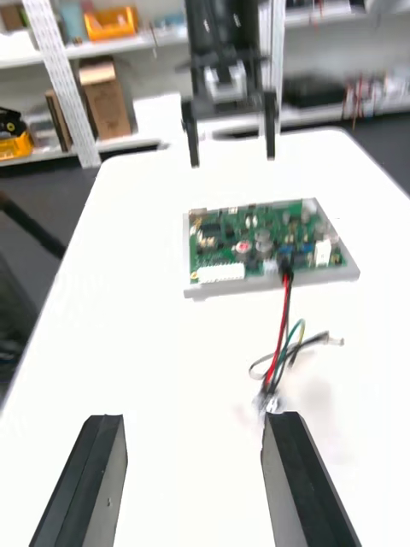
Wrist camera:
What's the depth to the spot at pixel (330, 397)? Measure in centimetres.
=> 41.8
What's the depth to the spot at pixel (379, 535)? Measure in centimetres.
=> 31.5
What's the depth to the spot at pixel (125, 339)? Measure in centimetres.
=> 51.8
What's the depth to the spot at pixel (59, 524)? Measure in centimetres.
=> 6.8
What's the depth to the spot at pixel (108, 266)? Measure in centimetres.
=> 65.1
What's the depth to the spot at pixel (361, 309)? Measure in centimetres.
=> 51.2
